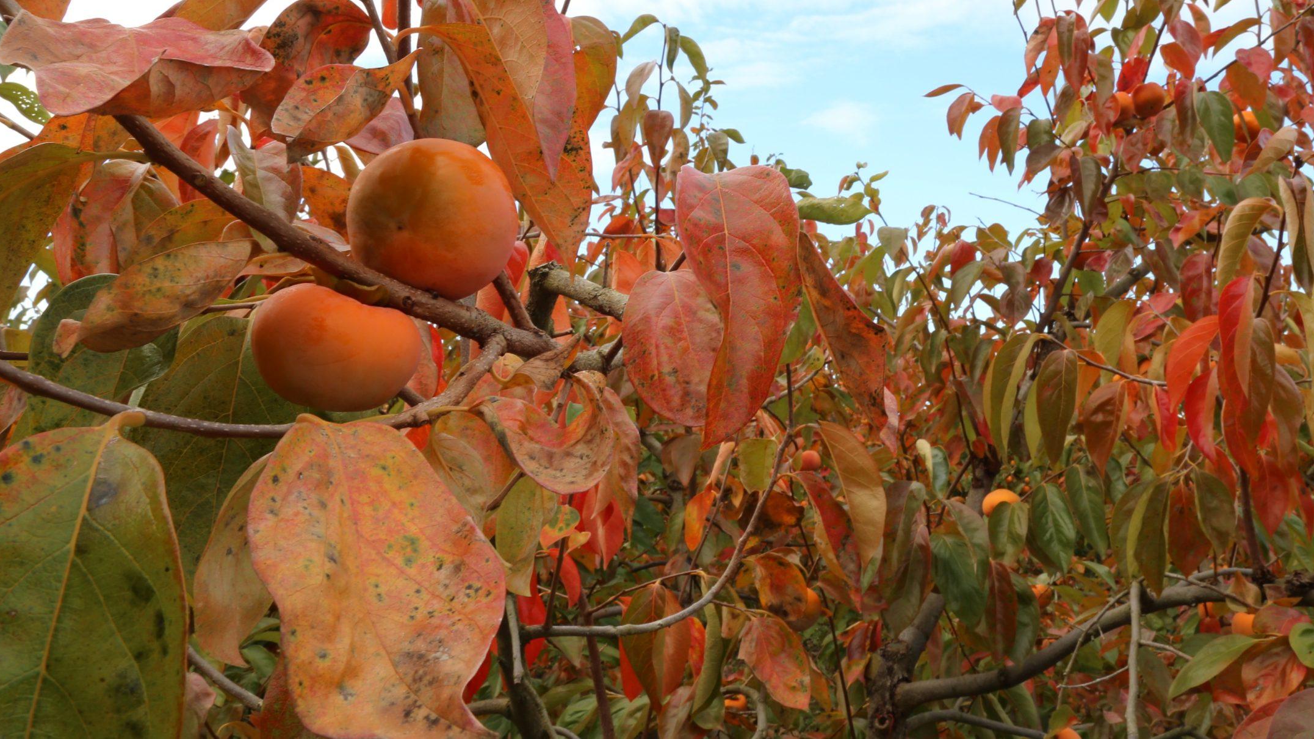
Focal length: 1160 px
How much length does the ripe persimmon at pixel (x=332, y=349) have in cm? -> 7.5cm
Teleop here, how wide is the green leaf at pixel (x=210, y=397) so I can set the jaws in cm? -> 7.7cm
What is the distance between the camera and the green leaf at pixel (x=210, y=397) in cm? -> 60.7cm
